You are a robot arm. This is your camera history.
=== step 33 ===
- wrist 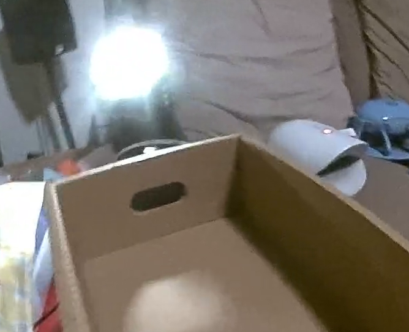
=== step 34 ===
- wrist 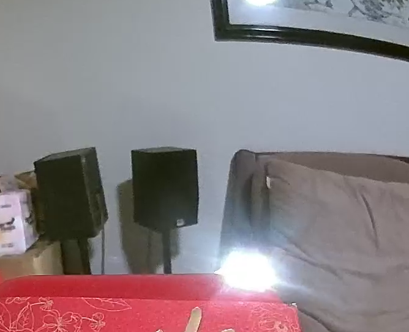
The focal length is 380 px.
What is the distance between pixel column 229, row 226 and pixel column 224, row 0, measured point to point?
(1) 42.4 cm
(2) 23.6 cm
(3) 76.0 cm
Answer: 3
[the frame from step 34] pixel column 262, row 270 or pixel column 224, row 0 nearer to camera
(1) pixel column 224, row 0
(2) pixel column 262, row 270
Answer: 2
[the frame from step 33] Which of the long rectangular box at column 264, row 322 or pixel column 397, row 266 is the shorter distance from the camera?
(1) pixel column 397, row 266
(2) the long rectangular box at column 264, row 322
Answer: 1
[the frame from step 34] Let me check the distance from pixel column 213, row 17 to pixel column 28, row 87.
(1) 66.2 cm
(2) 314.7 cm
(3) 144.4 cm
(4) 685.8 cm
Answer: 1
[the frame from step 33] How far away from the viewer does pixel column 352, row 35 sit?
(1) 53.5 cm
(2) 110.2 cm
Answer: 2
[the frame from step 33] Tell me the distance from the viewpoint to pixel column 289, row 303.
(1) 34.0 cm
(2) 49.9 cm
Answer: 1
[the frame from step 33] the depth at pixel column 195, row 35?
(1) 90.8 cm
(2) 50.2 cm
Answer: 1
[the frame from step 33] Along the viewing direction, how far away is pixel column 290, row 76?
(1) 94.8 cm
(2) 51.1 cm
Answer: 1
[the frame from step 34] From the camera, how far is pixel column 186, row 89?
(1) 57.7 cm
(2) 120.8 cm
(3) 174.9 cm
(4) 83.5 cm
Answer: 2
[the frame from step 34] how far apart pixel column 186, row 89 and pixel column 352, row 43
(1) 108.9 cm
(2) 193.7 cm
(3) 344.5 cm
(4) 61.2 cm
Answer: 4
